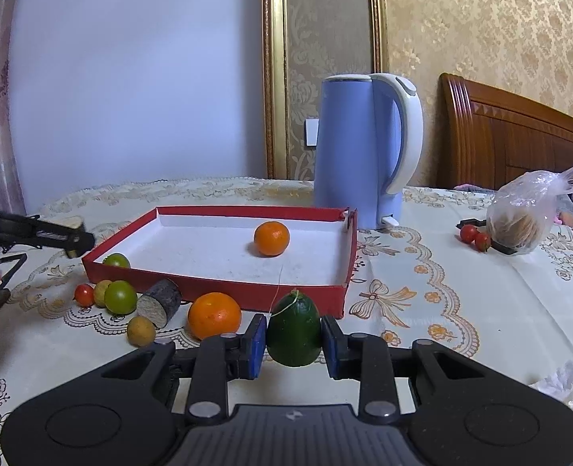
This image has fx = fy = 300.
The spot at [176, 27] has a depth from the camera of 33.8 inches.
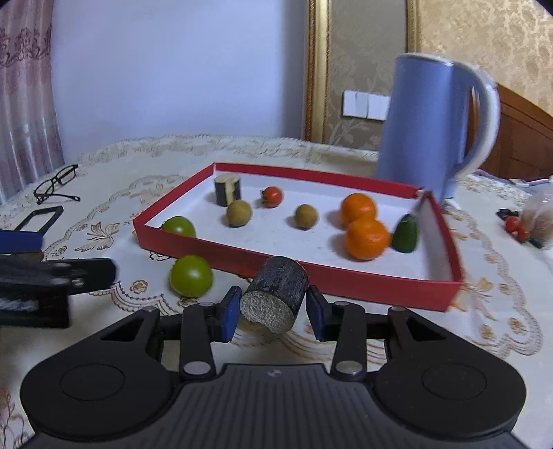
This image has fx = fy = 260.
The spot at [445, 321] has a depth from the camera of 6.9 inches.
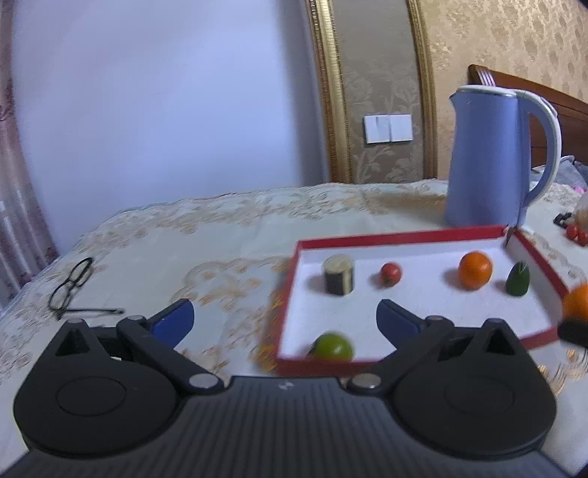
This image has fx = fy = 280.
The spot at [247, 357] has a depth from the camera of 9.6 inches.
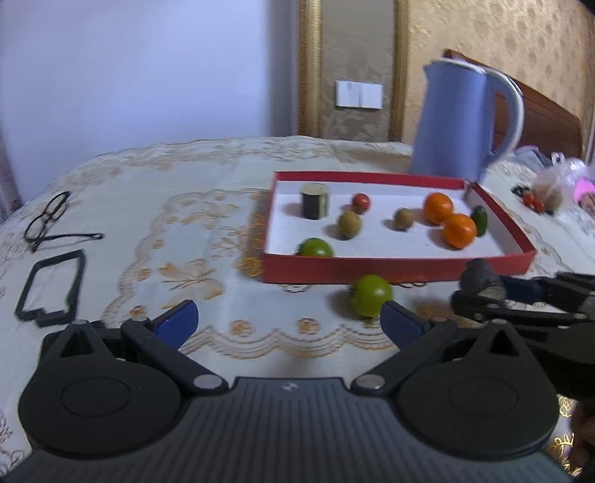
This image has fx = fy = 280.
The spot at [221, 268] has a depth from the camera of 10.5 inches.
